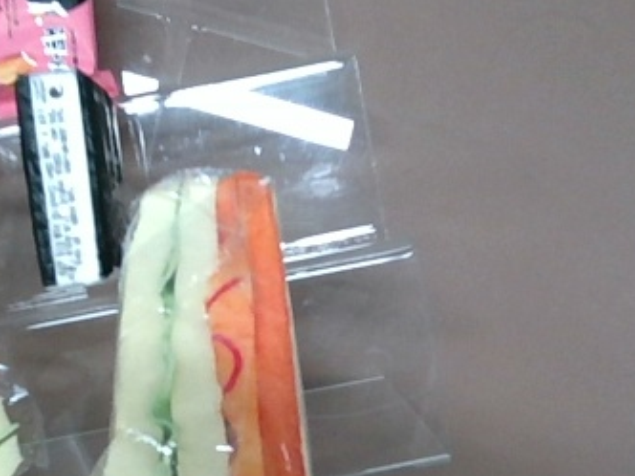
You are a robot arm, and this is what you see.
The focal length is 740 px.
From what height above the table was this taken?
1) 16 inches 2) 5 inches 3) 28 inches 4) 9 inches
1) 16 inches

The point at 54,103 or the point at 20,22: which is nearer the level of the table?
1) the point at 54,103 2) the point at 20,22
2) the point at 20,22

